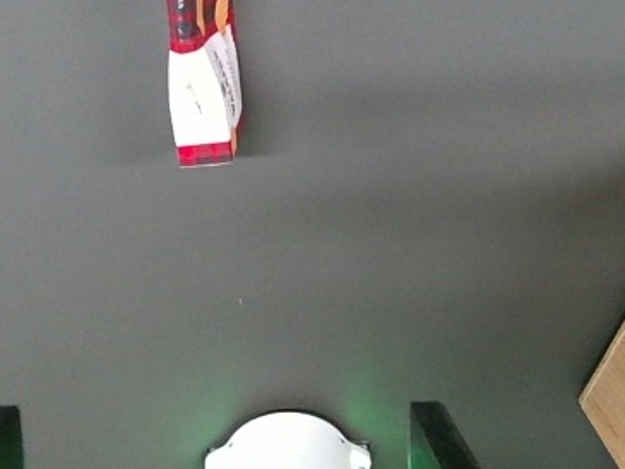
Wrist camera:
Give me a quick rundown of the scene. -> Wrist or gripper view of a mostly empty grey surface, with a red, white and plaid package near the top, left of center. A light wood-colored piece pokes in at the right edge. Along the bottom there's a white rounded part with a green glow around it and dark gripper-like pieces to either side.
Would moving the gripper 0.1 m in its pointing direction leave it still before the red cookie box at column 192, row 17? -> yep
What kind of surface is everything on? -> It's a plain, smooth dark grey surface.
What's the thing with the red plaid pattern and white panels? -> Some kind of product package
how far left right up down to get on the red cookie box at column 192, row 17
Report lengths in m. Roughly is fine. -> The move is 0.03 m left and 0.12 m up.
